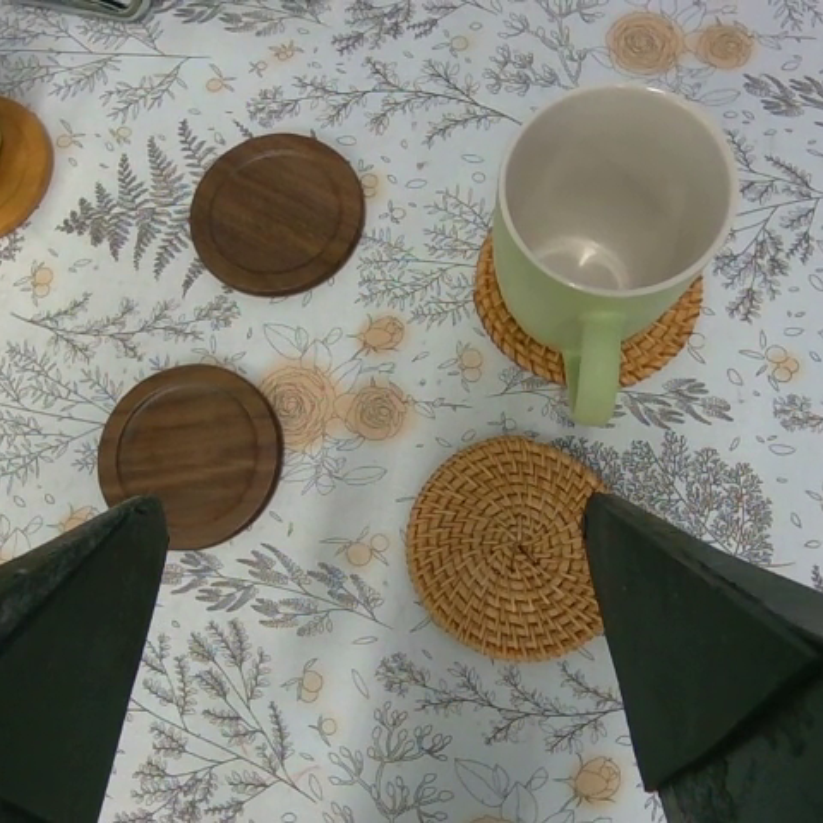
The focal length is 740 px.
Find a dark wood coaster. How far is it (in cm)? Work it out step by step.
Location: (276, 215)
Endpoints: (191, 215), (364, 215)
Apparent size = 364 − 191 = 173 px
Physical size ≈ 9.0 cm
Distance = focal length × physical size ÷ apparent size = 740 × 9.0 ÷ 173 = 38.5 cm
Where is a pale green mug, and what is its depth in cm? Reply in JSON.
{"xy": [619, 184], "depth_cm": 30.1}
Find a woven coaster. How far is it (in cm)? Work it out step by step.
Location: (494, 532)
Endpoints: (502, 658), (507, 435)
Apparent size = √((507 − 502)² + (658 − 435)²) = 223 px
Physical size ≈ 9.9 cm
Distance = focal length × physical size ÷ apparent size = 740 × 9.9 ÷ 223 = 32.9 cm
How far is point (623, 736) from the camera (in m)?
0.32
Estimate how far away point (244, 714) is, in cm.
33.1
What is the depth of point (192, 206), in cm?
38.3
